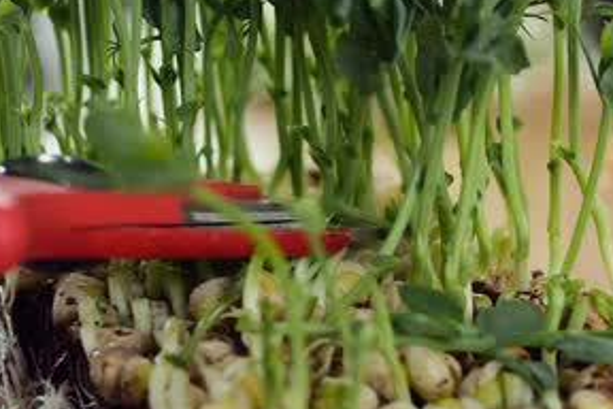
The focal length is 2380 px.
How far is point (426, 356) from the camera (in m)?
0.40
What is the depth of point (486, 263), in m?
0.46
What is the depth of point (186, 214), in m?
0.40
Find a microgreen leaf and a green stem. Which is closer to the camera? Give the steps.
Microgreen leaf: pixel (133, 150), depth ≈ 34.2 cm
Green stem: pixel (556, 150), depth ≈ 43.9 cm
Depths: 34.2 < 43.9
Closer: microgreen leaf
